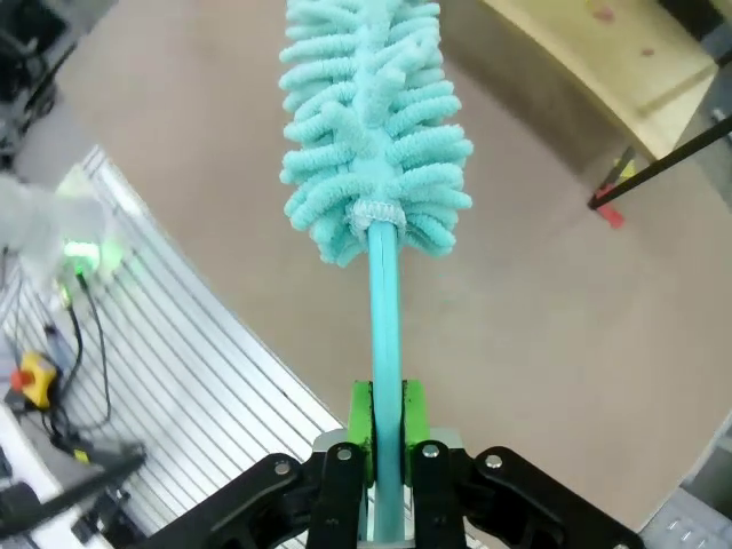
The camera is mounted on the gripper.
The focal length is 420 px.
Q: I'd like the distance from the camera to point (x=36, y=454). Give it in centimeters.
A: 59.5
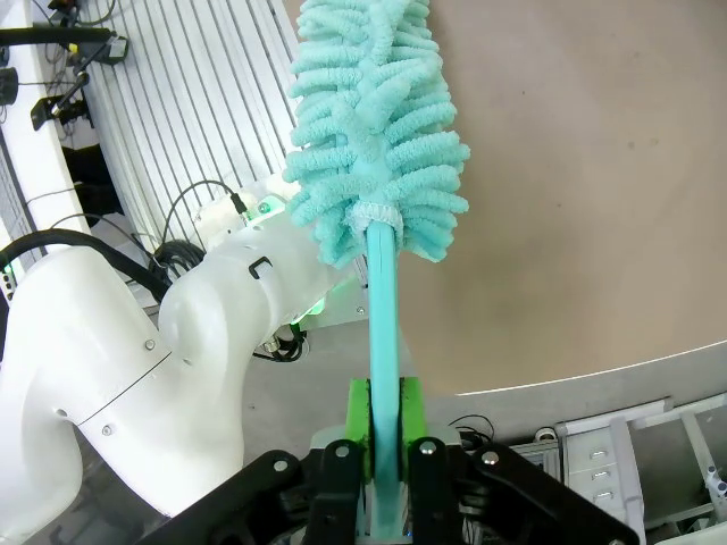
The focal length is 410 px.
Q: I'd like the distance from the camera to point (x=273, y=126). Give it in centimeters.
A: 55.6
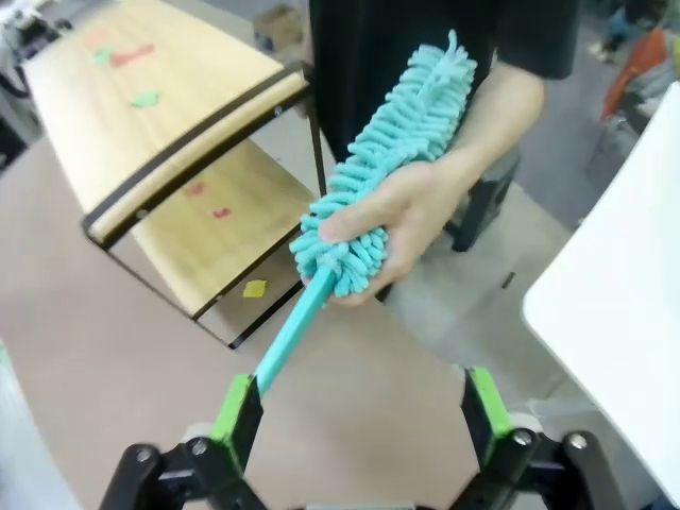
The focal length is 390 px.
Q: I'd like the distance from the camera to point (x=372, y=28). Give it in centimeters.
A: 39.2
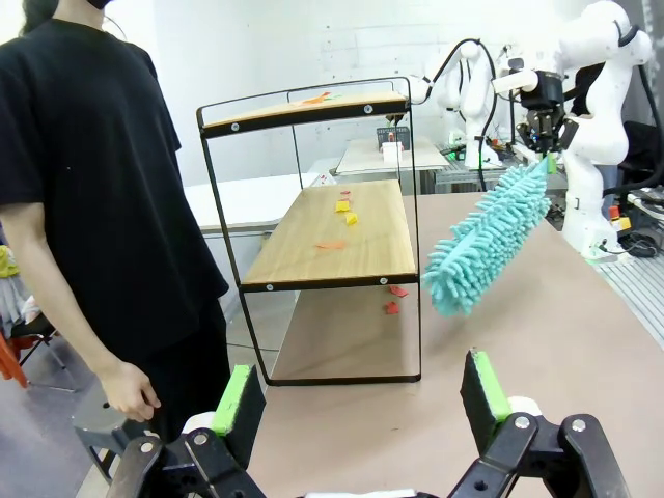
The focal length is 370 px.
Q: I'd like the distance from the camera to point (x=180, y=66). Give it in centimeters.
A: 187.6
